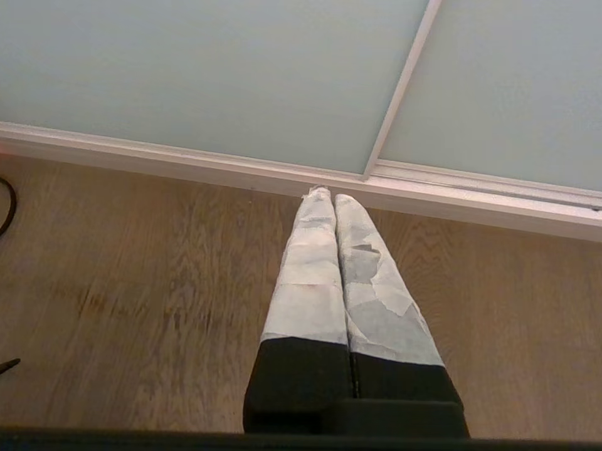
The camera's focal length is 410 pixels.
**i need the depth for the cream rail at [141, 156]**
The camera is 77.0 cm from the cream rail at [141, 156].

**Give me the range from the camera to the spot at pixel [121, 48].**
55.4 cm.

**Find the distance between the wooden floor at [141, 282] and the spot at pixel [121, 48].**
Approximately 38.7 cm.

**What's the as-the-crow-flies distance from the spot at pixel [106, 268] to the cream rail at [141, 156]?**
My estimate is 22.0 cm.

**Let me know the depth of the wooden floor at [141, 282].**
Somewhere near 71.9 cm.

